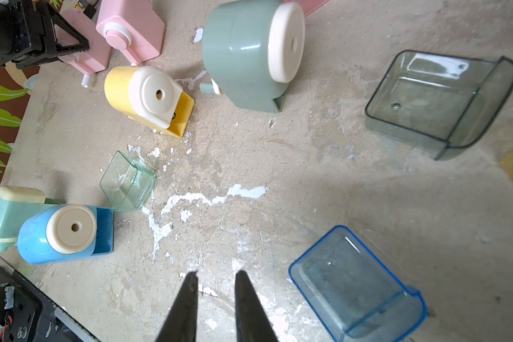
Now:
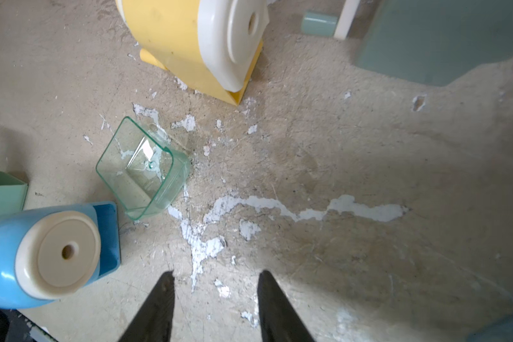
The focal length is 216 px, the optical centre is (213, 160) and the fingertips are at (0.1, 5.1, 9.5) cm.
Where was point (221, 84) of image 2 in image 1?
[159, 126]
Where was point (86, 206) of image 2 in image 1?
[91, 207]
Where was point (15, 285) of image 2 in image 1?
[47, 244]
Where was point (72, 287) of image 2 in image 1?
[77, 247]
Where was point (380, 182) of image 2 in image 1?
[253, 174]
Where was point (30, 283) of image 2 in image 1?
[54, 242]
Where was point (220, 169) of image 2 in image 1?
[171, 178]
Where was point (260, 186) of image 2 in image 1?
[192, 186]
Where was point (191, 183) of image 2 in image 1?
[155, 190]
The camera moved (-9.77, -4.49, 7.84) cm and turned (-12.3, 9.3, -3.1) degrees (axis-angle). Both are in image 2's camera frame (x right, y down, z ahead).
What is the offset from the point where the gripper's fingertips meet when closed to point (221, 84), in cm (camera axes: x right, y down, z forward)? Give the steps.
Same point in image 1: (159, 126)
Lens distortion: small
Without the rotation = (159, 126) rotated by (12.3, -9.3, 3.1) degrees = (118, 68)
Parallax in x = 118 - 221 = -103 px
Pixels from centre = 118 - 213 = -95 px
Depth = (focal length × move right - pixels from centre × move ahead) / parallax = (216 × (-9.77) - (-95) × 7.84) / (-103) = (-2110.32 - (-744.8)) / (-103) = -1365.52 / (-103) = 13.3 cm
Right of the camera ≈ 0.5 cm
Down from the camera ≈ -4.3 cm
From the fingertips = (right, down, depth) - fingertips = (0.5, -4.3, 13.3) - (0.1, 5.1, 9.5) = (0.4, -9.4, 3.8) cm
Between the fingers? no
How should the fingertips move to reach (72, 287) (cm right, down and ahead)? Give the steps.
Same point in image 1: (77, 247)
Lens distortion: small
Without the rotation = (77, 247) rotated by (12.3, -9.3, 3.1) degrees = (29, 195)
Parallax in y = 195 - 287 = -92 px
Pixels from centre = 195 - 160 = 35 px
Depth = (focal length × move down - pixels from centre × move ahead) / parallax = (216 × (-4.49) - 35 × 7.84) / (-92) = (-969.84 - 274.4) / (-92) = -1244.24 / (-92) = 13.5 cm
Right of the camera ≈ -8.9 cm
Down from the camera ≈ 7.4 cm
From the fingertips = (right, down, depth) - fingertips = (-8.9, 7.4, 13.5) - (0.1, 5.1, 9.5) = (-9.0, 2.3, 4.0) cm
Between the fingers? no
